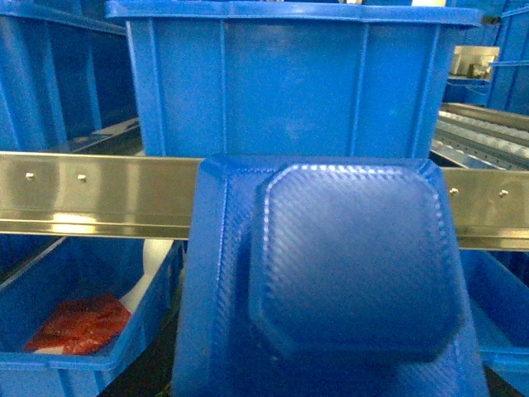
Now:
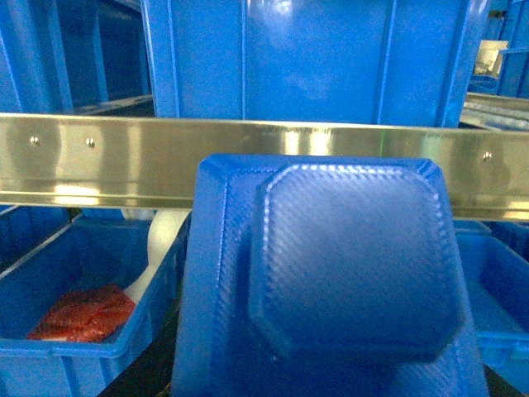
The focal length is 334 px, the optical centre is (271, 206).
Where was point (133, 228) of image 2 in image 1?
[129, 239]
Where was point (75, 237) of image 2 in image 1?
[72, 247]
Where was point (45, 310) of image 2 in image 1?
[42, 319]
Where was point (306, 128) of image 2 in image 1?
hidden
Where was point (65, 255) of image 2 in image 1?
[62, 264]
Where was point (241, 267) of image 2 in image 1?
on the gripper
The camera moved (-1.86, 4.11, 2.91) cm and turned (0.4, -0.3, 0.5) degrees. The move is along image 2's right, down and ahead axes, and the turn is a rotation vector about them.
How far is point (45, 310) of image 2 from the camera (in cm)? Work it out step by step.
Same point in image 1: (42, 319)
Lens distortion: small
Corrected for the turn = (42, 319) rotated by (-0.4, 0.3, -0.5) degrees = (45, 323)
Disparity in y = 323 - 310 = 13 px
Pixels from centre = 323 - 206 = 117 px
Depth = (focal length * move down - pixels from centre * move ahead) / disparity = (334 * 4.11 - 117 * 2.91) / 13 = (1372.74 - 340.47) / 13 = 1032.27 / 13 = 79.4 cm
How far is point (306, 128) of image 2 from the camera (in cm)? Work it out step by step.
Same point in image 1: hidden, so can't triangulate
Estimated depth ≈ 31.5 cm
